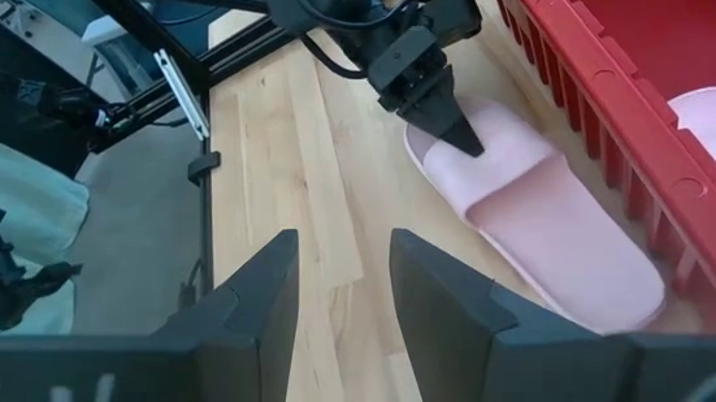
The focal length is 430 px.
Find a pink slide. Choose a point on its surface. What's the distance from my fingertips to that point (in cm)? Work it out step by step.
Where the fingertips would meet: pixel (351, 242), depth ≈ 10.9 cm
Pink slide: pixel (511, 189), depth ≈ 38.6 cm
Ahead = object depth − fingertip depth = 38.6 − 10.9 = 27.7 cm
Right of the fingertips ≈ 17.4 cm
Down from the fingertips ≈ -0.1 cm
Straight-line distance = √(ahead² + right² + down²) = √(27.7² + 17.4² + (-0.1)²) = 32.7 cm
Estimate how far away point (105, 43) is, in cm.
128.3
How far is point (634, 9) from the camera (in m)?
0.409
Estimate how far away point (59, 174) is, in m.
2.316
